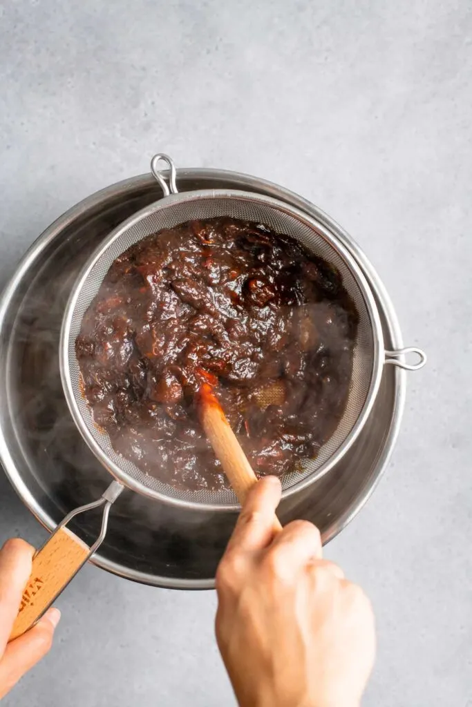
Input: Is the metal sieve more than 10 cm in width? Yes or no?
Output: Yes.
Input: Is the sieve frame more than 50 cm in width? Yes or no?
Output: No.
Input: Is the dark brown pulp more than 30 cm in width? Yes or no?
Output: No.
